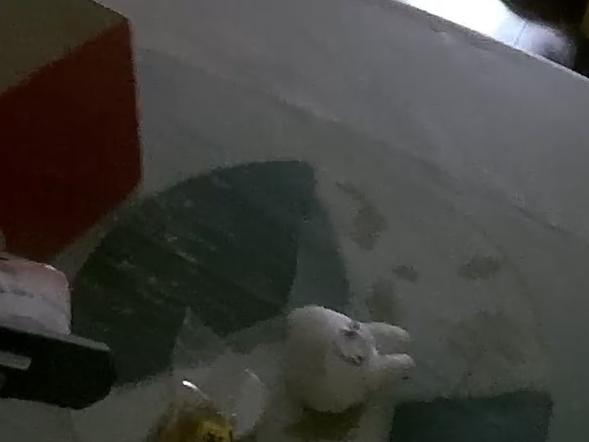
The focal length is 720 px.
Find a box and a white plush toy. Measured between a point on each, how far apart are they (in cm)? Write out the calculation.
Box: pixel (62, 82), depth ≈ 30.6 cm
White plush toy: pixel (340, 360), depth ≈ 29.8 cm
Difference in the image plane ≈ 17.1 cm
Depth difference = 30.6 − 29.8 = 0.8 cm
Total distance = √(difference in the image plane² + depth difference²) = √(17.1² + 0.8²) = 17.1 cm
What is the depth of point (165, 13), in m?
0.52
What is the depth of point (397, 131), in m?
0.43
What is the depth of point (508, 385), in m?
0.32
